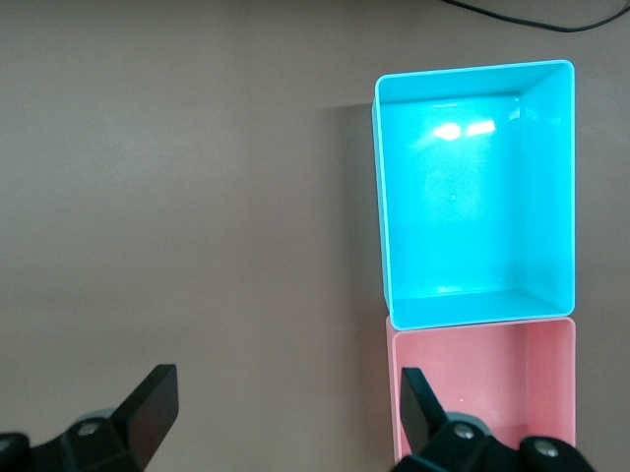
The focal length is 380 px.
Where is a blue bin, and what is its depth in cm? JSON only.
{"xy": [475, 142], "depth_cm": 56.3}
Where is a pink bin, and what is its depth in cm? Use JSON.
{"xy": [506, 374], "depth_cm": 59.6}
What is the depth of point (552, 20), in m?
0.539
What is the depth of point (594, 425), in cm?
61.3
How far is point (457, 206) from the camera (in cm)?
57.6
